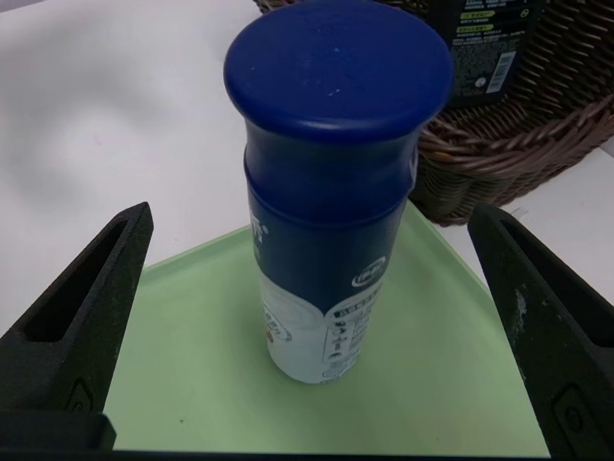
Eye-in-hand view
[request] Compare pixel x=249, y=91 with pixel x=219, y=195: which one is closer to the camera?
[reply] pixel x=249, y=91
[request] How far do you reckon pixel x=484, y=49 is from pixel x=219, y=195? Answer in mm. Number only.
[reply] 211
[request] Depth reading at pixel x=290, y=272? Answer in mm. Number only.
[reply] 125
